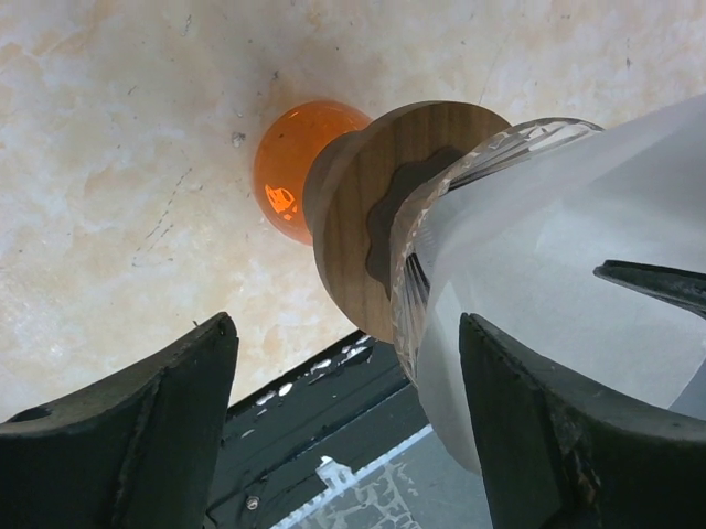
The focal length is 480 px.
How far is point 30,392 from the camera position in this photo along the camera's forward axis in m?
0.285

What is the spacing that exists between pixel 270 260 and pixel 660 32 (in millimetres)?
360

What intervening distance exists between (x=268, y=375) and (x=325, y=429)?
73 millimetres

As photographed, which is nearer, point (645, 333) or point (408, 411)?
point (645, 333)

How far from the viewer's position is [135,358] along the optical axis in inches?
11.97

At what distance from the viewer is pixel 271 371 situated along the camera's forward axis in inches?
13.68

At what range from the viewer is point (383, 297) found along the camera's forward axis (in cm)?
18.6

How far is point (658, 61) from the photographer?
39.2 cm

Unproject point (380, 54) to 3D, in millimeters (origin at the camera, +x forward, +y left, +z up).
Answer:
(300, -17, 132)

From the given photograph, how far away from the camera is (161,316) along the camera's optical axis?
30.1cm

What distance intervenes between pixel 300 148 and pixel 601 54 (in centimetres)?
26.6

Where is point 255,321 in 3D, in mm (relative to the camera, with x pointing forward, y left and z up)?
(328, 68, -39)

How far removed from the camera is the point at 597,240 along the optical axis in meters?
0.132

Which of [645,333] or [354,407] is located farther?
[354,407]

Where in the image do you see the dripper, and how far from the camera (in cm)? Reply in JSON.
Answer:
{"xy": [359, 189], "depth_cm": 16.8}

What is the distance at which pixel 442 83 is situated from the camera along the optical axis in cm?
32.3

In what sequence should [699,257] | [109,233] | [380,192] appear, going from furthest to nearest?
[109,233]
[380,192]
[699,257]

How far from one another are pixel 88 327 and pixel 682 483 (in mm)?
306
